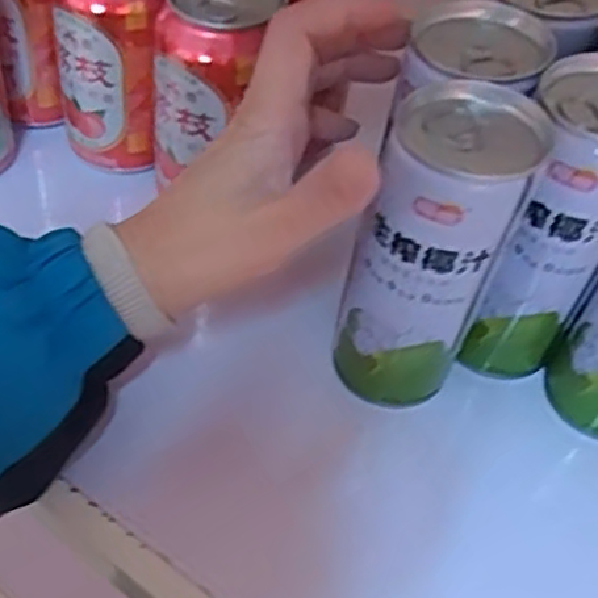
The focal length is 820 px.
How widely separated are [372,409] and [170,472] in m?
0.096

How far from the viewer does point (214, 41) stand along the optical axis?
36.2cm

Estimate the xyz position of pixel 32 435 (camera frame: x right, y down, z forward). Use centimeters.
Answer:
(-10.0, 5.1, 29.0)

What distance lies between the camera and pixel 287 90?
0.305 m

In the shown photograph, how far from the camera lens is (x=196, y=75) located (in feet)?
1.225

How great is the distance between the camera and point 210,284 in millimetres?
299

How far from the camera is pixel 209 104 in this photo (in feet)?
1.240

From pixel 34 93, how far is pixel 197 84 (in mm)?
129

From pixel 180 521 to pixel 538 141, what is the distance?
19.6 cm

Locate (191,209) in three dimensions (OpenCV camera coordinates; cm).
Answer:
(-4.0, -3.2, 29.9)

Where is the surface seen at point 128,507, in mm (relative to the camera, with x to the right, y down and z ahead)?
(-72, 88, 331)

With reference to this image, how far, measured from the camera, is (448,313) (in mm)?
332

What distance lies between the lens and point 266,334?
1.321ft

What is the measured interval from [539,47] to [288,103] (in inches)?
3.81

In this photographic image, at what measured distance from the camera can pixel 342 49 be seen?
0.352 meters

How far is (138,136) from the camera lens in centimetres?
43.6

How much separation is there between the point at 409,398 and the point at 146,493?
12.4cm
